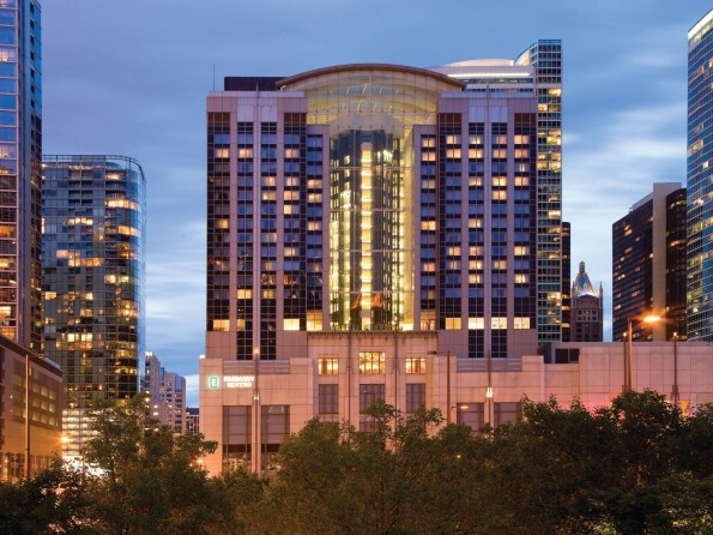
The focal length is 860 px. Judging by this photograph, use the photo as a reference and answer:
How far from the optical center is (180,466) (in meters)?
42.2

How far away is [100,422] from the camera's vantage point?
4203 cm

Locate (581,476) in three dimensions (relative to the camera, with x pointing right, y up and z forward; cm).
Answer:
(1086, -1009, 4183)

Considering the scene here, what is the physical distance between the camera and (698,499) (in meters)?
34.2

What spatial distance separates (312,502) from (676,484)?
1612cm

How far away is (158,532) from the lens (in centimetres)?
3960

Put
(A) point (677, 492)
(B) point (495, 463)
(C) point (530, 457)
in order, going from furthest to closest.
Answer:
(B) point (495, 463), (C) point (530, 457), (A) point (677, 492)

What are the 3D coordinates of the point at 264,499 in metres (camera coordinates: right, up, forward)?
(-5.40, -13.56, 50.18)

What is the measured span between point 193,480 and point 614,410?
2129cm

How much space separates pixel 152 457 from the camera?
42415 mm

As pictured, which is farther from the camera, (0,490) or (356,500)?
(0,490)

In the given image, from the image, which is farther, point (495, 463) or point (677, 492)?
point (495, 463)

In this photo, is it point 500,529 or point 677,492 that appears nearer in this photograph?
point 677,492

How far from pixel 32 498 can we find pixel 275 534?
13.2 metres

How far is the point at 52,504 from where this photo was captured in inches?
1656

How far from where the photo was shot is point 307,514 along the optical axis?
39.3 metres

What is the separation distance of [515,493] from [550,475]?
3.35 m

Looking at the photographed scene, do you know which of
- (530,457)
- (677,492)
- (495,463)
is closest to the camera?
(677,492)

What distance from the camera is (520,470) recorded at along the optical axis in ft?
150

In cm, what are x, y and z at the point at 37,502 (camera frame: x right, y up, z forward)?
(-1597, -1174, 4268)

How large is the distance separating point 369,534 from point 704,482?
45.0ft

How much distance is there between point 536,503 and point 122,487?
2033 centimetres

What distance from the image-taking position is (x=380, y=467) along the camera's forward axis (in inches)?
1510
